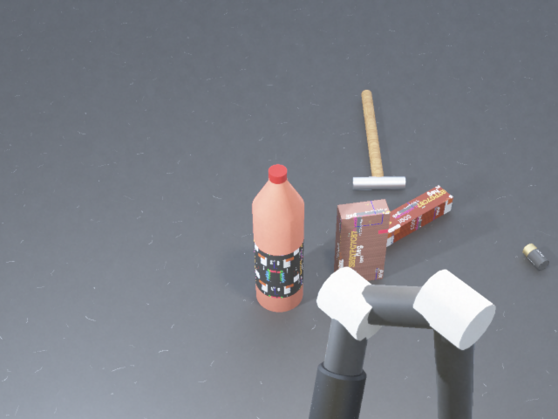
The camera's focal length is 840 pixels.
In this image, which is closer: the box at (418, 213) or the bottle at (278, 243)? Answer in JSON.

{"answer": "bottle"}

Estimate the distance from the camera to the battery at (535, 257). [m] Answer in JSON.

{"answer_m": 1.61}

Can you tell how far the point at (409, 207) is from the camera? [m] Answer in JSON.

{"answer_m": 1.69}

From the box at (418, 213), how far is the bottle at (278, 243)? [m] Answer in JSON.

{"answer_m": 0.38}

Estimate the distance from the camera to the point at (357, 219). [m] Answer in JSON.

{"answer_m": 1.48}

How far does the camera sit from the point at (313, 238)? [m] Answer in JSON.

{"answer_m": 1.68}

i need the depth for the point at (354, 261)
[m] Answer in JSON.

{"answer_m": 1.55}

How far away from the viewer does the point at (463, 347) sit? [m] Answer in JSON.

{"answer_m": 0.78}

